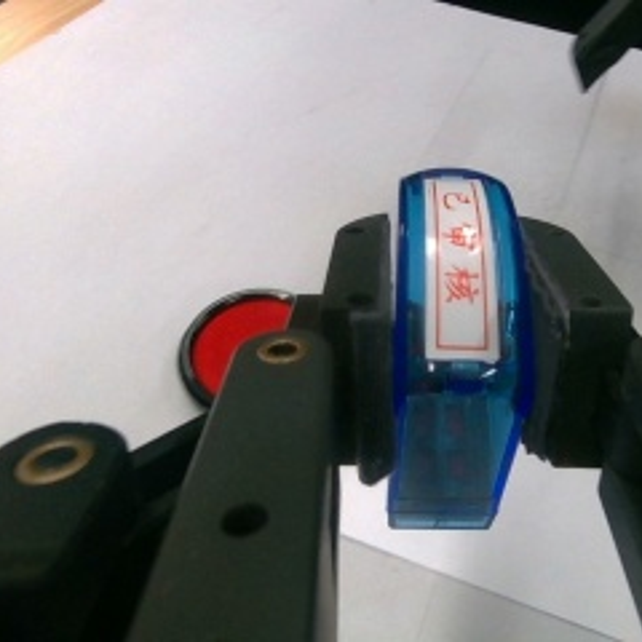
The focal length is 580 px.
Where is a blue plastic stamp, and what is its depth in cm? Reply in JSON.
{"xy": [461, 325], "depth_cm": 9.6}
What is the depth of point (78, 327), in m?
0.271
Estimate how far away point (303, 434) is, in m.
0.064
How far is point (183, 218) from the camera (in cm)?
31.9
